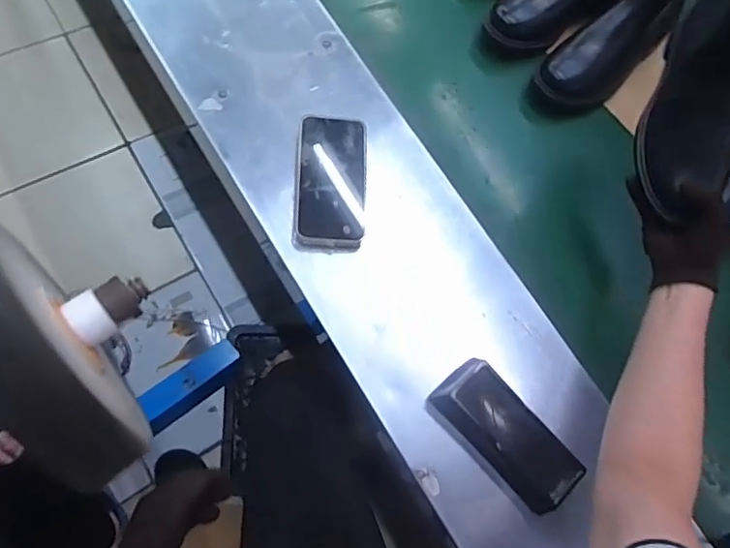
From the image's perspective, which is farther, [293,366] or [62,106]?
[62,106]

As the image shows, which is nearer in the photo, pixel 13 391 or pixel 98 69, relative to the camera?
pixel 13 391

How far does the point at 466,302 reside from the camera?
639 millimetres

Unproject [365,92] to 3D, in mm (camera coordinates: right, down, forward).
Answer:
(1, -234, 712)

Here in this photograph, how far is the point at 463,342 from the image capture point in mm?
625

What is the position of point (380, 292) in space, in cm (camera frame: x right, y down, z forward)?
(1.7, 2.2, 63.1)

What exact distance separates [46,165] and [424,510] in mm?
1312

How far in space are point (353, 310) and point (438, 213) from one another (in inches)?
6.15

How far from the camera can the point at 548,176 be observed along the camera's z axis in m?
0.754

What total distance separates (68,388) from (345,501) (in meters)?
0.329

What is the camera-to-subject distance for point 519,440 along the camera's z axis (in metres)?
0.543

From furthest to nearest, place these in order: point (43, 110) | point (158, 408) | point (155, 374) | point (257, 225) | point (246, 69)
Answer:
point (43, 110) → point (155, 374) → point (158, 408) → point (246, 69) → point (257, 225)

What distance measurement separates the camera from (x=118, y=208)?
1386mm

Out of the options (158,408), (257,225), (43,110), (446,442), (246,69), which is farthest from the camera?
(43,110)

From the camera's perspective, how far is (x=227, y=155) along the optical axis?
65.5 centimetres

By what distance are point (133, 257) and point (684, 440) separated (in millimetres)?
1226

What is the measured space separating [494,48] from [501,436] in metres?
0.545

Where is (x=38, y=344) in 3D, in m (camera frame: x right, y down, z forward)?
(-0.227, 0.049, 0.384)

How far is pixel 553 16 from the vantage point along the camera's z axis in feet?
2.522

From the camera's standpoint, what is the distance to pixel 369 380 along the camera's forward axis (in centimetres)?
59.2

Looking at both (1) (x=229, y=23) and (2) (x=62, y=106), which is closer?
(1) (x=229, y=23)

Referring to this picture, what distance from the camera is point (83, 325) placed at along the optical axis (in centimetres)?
49.1

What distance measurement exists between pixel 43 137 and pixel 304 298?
1.183 meters
